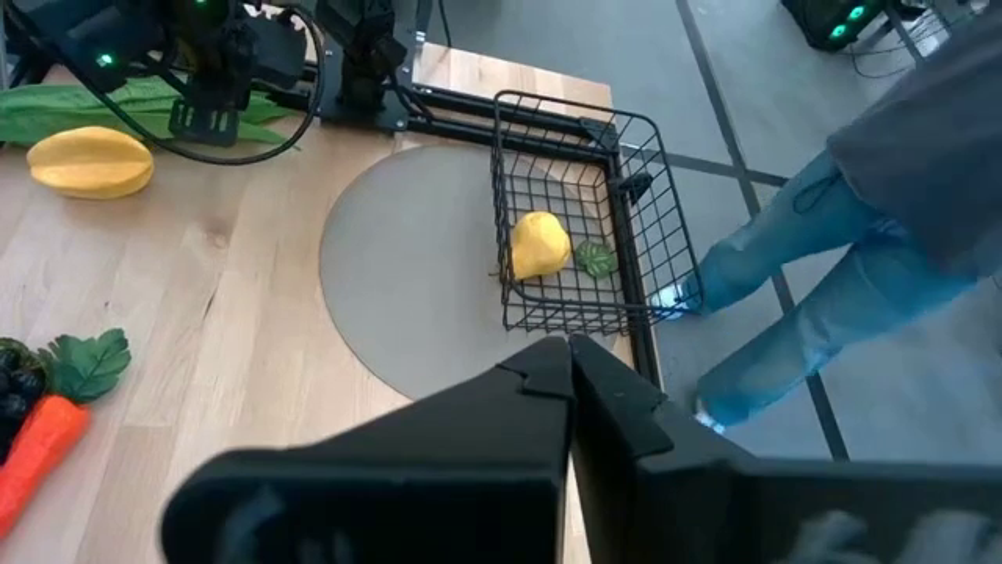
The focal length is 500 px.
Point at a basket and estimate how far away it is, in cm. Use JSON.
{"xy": [580, 162], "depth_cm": 76.7}
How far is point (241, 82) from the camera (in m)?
0.486
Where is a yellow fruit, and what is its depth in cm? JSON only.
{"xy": [91, 163], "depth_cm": 49.0}
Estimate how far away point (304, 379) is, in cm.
50.1
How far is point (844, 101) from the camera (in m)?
2.897
